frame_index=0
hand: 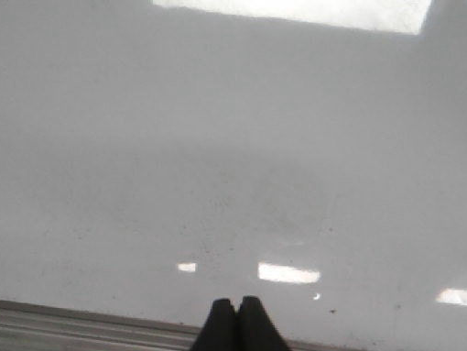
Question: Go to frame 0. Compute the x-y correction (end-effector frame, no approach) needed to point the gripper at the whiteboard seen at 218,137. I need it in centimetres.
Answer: left: 0.7, up: 3.9

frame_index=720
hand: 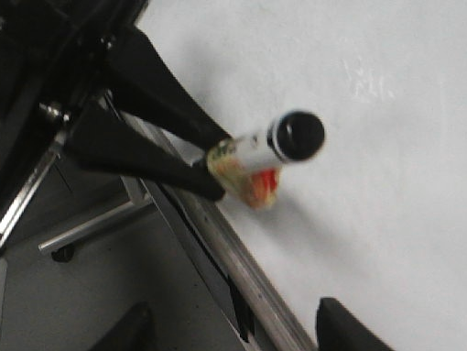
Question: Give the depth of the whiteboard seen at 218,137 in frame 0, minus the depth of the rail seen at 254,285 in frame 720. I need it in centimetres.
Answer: -10.4

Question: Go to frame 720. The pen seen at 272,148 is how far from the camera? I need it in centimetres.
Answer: 14.7

